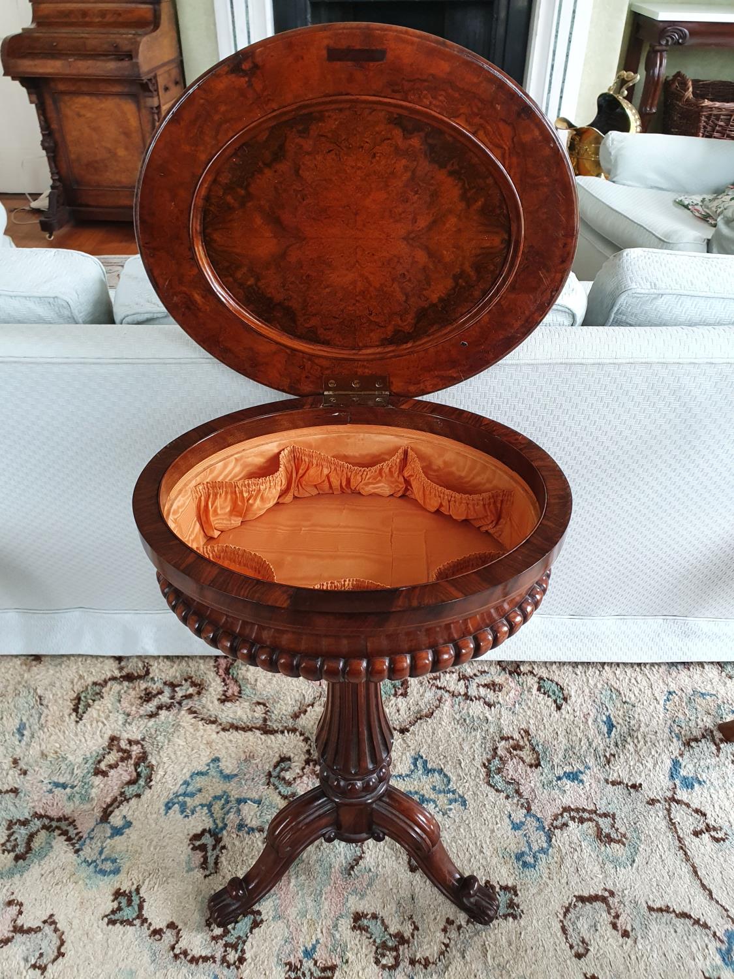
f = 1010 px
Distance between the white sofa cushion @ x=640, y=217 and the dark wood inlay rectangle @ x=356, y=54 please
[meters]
1.957m

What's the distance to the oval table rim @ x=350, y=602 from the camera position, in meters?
1.063m

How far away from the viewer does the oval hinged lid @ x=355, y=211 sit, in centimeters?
133.8cm

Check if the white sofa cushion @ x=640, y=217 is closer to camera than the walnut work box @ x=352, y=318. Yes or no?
no

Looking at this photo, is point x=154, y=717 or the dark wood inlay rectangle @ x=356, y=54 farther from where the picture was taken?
point x=154, y=717

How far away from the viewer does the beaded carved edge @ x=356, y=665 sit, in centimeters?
109.5cm

